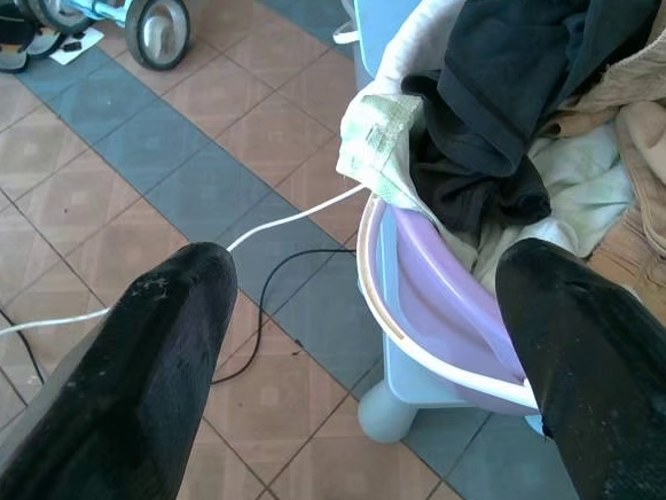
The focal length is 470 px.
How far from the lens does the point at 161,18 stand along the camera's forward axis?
40.52 inches

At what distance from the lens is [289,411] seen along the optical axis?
815 millimetres

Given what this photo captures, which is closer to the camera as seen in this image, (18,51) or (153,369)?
(153,369)

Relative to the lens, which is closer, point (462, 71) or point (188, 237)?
point (462, 71)

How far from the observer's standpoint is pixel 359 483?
773 millimetres

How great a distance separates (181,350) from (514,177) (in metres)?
0.234

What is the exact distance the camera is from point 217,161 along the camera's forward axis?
1.009 metres

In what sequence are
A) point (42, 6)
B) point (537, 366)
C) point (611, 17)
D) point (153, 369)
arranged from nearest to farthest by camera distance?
point (153, 369) < point (537, 366) < point (611, 17) < point (42, 6)

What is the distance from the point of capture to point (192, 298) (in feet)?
0.247

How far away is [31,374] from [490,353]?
899 mm

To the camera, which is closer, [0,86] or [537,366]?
[537,366]

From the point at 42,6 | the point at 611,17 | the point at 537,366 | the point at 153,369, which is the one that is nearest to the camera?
the point at 153,369

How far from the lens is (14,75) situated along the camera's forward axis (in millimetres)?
1120

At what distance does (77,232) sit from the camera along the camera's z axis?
0.956 m

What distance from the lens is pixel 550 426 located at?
0.269 ft

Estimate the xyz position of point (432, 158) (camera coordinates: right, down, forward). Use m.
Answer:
(0.055, -0.050, 0.256)

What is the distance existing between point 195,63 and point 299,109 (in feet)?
0.978

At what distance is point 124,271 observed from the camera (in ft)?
3.025

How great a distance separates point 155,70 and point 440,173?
104.9 centimetres

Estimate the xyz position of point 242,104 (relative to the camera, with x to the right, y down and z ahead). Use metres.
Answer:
(-0.208, -0.334, 1.068)

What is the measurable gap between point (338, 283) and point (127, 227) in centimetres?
44.8

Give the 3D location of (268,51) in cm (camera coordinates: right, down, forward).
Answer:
(-15.7, -48.8, 113.3)

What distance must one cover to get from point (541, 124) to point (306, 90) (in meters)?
0.902
